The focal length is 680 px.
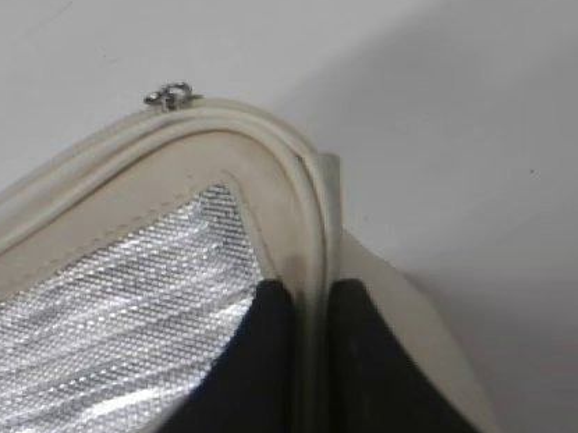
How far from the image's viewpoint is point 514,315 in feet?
0.675

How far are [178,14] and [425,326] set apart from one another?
0.592 ft

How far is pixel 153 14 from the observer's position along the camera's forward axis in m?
0.312

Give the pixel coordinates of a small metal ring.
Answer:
(172, 98)

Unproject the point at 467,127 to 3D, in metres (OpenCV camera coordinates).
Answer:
(0.061, -0.031, 0.232)

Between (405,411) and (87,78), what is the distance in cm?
27.2

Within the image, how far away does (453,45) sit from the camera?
24.5cm

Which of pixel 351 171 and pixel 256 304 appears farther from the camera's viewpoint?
pixel 351 171

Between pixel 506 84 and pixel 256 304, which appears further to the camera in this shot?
pixel 506 84

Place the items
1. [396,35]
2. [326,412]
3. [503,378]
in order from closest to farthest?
1. [326,412]
2. [503,378]
3. [396,35]

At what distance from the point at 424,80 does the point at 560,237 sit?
76mm

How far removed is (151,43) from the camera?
0.306 metres

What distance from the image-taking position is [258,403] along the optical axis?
0.083 meters

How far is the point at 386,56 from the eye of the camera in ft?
0.836

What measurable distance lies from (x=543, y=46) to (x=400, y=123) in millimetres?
55

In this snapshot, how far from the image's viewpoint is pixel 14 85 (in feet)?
1.093

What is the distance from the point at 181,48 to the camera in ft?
0.978

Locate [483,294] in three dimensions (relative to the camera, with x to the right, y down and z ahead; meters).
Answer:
(0.061, 0.024, 0.211)
